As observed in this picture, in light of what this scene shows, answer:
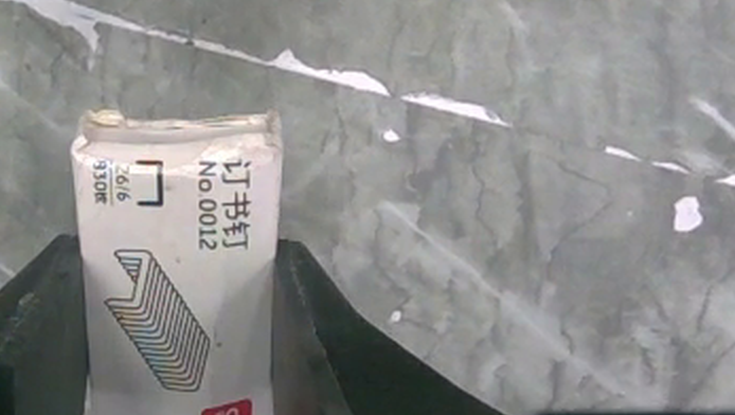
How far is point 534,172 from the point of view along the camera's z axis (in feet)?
0.618

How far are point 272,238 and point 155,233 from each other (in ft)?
0.055

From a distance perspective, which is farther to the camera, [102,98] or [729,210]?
[729,210]

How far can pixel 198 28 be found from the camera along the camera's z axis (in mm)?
173

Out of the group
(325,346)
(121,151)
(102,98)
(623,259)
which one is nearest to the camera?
(325,346)

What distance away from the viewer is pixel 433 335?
19.2 centimetres

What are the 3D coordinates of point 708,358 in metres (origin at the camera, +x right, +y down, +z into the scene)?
(0.067, 0.030, 0.201)

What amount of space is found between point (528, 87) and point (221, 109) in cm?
6.0

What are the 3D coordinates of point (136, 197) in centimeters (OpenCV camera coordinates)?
(-3.3, -0.1, 12.8)

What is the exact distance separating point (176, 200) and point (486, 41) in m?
0.079

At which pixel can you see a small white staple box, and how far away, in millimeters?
(178, 282), 132 millimeters

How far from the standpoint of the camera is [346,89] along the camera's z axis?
180 mm

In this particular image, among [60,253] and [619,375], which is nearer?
[60,253]

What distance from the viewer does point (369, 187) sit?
7.25 inches

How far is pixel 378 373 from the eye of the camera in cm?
9.3

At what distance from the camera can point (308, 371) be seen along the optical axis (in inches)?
3.68

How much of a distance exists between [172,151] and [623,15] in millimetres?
99

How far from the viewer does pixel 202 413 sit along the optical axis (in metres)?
0.139
